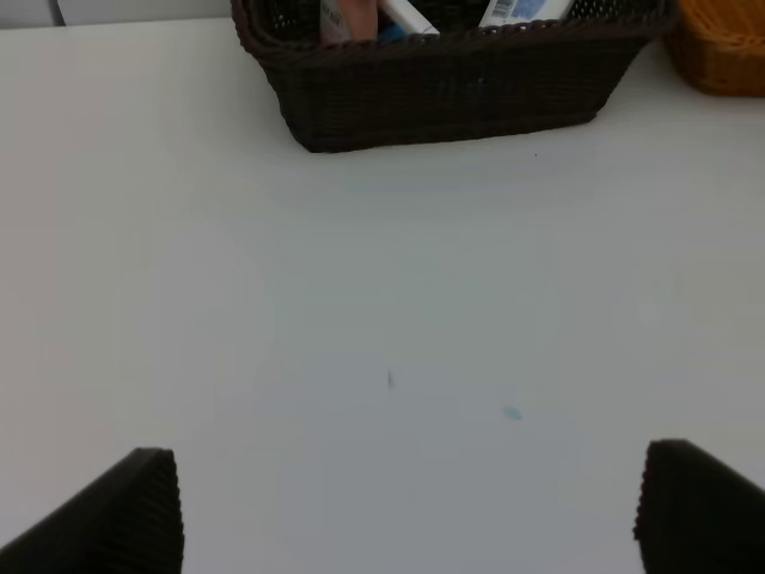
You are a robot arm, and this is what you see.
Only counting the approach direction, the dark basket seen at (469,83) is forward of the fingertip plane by 37.4 centimetres.
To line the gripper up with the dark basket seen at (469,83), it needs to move 5.0 centimetres to the right.
